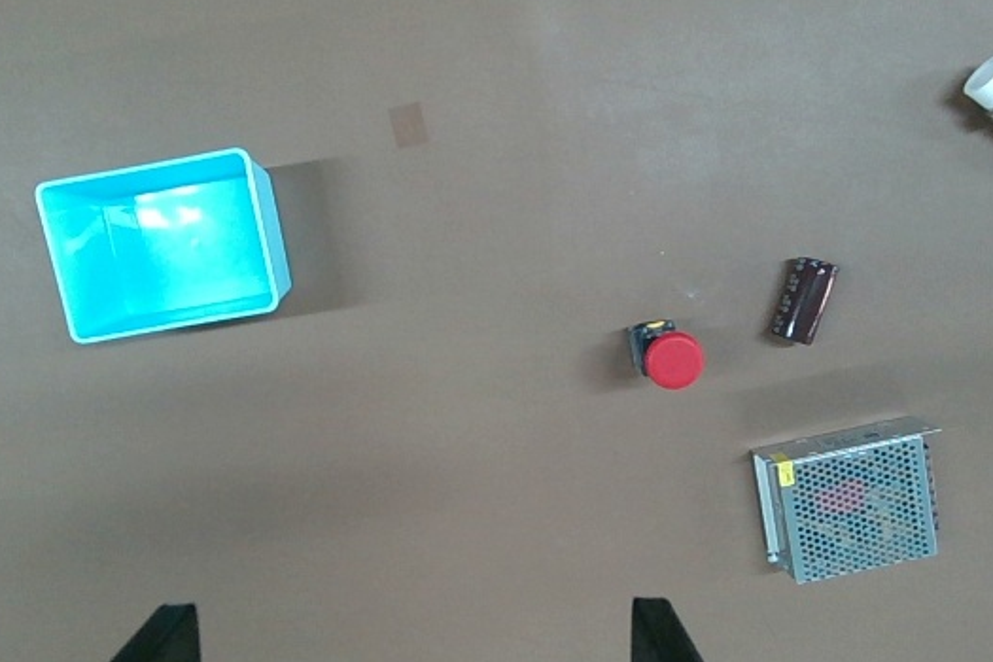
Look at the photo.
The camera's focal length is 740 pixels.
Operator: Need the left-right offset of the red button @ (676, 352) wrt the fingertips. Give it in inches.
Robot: Roughly 5.9 inches right for the red button @ (676, 352).
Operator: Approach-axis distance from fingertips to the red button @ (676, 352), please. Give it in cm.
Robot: Roughly 32.6 centimeters ahead of the tips.
